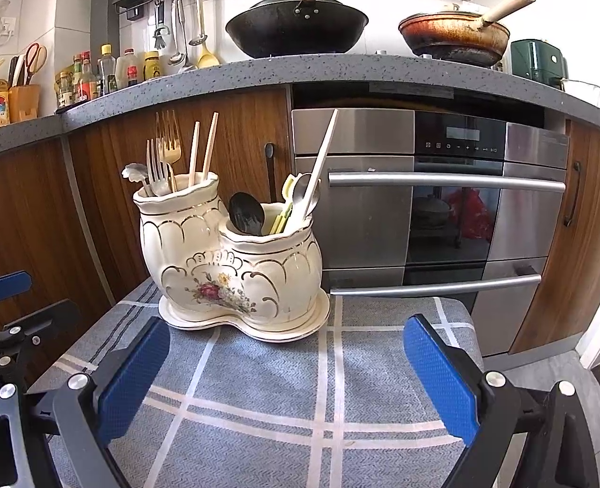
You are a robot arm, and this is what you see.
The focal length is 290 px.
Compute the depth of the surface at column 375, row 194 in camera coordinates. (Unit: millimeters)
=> 476
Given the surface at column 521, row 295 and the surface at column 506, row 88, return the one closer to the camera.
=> surface at column 506, row 88
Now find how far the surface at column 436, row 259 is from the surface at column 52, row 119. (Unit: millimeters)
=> 802
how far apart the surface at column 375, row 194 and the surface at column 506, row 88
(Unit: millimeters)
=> 313
